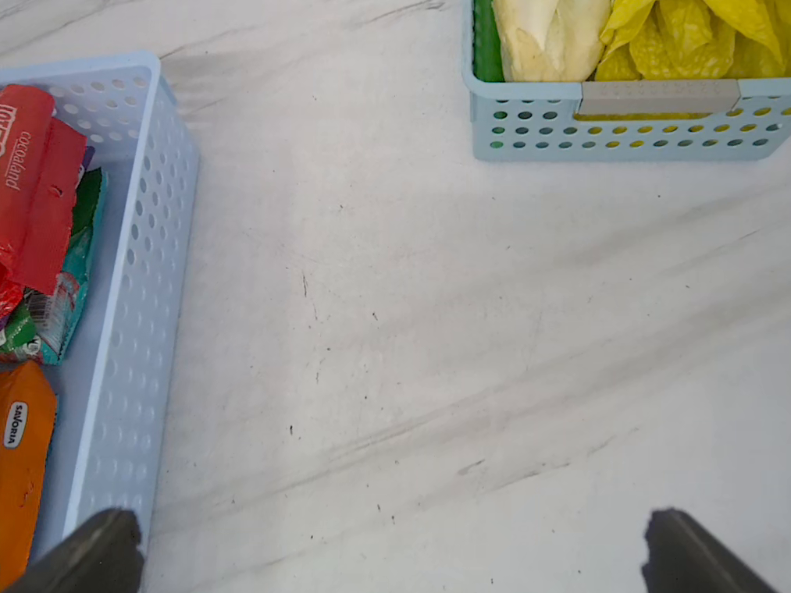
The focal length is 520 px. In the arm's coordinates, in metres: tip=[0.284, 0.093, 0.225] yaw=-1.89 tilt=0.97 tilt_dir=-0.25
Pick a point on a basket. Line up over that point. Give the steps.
Basket: pixel (586, 120)
Where the gripper would land: (432, 544)
Gap right in the picture ≈ 0.101 m
Gap up in the picture ≈ 0.210 m
Picture right, in the arm's axes = (cos(yaw), sin(yaw)) = (cos(-1.89), sin(-1.89)) = (-0.314, -0.949)
Picture up, in the arm's axes = (-sin(yaw), cos(yaw)) = (0.949, -0.314)
Move = gap right · picture right + gap up · picture up = 0.101 · (-0.314, -0.949) + 0.210 · (0.949, -0.314) = (0.168, -0.162) m
Goal = tip + move = (0.284, 0.093) + (0.168, -0.162) = (0.452, -0.069) m
Length of the move = √(0.168² + (-0.162)²) = 0.233 m
Lined up to begin with (within 0.02 m)? 0.233 ≥ 0.02, so no
